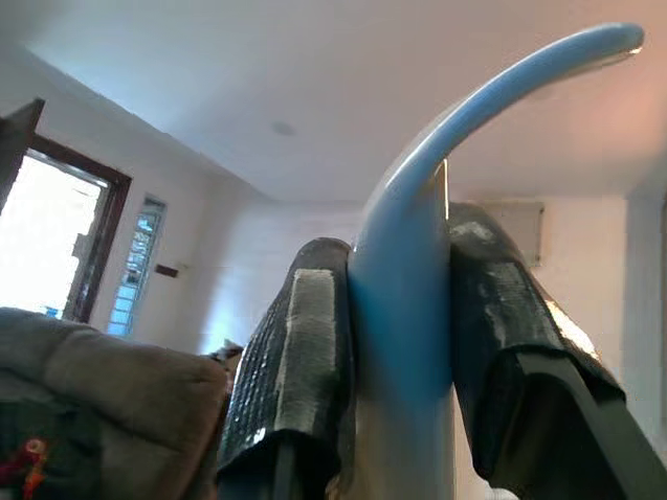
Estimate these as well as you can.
Operator: Looking at this photo, what's the depth of the handle located at <407, 280>?
(A) 73 mm
(B) 35 mm
(C) 17 mm
Robot: (A) 73 mm
Operator: Looking at this photo, what's the depth of the point at <413, 395>?
(A) 77 mm
(B) 46 mm
Robot: (A) 77 mm
Operator: Looking at this photo, what's the depth of the point at <73, 458>?
(A) 6113 mm
(B) 1631 mm
(C) 3157 mm
(D) 842 mm
Robot: (D) 842 mm
Operator: Looking at this photo, what's the depth of the point at <408, 271>?
(A) 73 mm
(B) 237 mm
(C) 131 mm
Robot: (A) 73 mm
